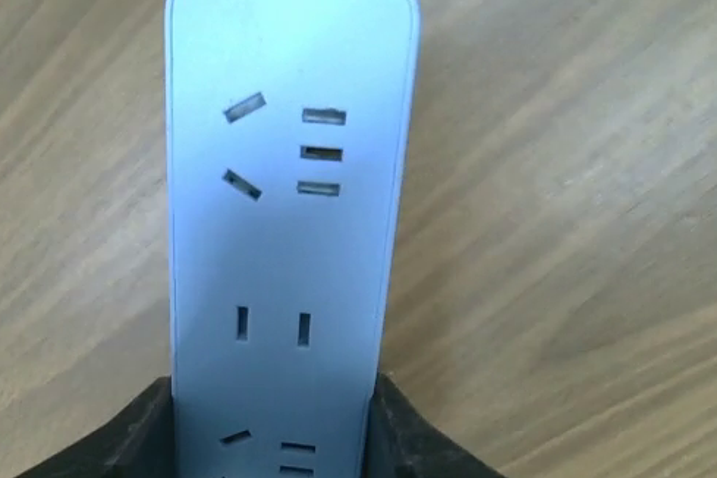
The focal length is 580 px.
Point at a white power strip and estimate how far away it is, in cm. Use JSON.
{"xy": [289, 60], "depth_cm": 9.6}
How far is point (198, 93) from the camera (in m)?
0.100
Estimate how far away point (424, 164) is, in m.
0.129
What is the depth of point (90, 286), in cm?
14.8
